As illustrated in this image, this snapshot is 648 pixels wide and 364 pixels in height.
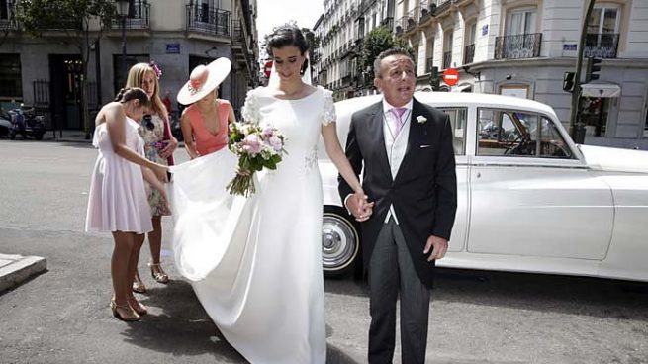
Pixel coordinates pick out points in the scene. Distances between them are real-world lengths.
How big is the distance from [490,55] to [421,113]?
23590mm

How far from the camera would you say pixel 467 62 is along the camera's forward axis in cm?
2691

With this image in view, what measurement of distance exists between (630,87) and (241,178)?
80.4 ft

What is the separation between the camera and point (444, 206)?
2736 millimetres

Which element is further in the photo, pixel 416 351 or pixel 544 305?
pixel 544 305

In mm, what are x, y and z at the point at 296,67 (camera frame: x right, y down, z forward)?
(-171, -706, 2943)

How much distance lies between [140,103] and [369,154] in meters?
2.00

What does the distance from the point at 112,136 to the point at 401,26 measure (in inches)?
1511

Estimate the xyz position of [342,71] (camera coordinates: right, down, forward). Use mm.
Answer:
(2821, -16557, 71500)

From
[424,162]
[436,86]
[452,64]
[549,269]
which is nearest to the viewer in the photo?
[424,162]

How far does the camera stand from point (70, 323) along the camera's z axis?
3.62m

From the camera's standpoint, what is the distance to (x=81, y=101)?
24562 millimetres

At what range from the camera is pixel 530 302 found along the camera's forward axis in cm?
441

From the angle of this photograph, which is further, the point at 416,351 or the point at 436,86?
the point at 436,86

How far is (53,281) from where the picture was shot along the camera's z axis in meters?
4.42

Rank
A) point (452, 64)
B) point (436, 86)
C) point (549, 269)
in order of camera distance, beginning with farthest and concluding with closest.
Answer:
point (452, 64) > point (436, 86) > point (549, 269)

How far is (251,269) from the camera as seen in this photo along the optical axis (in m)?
3.12

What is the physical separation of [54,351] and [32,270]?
1.58 meters

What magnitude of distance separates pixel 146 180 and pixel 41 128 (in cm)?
1862

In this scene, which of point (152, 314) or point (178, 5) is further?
point (178, 5)

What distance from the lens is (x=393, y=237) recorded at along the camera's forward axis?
2.83 metres

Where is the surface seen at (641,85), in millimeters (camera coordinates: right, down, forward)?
(14729, -4474, 22094)

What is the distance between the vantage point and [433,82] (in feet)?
62.8
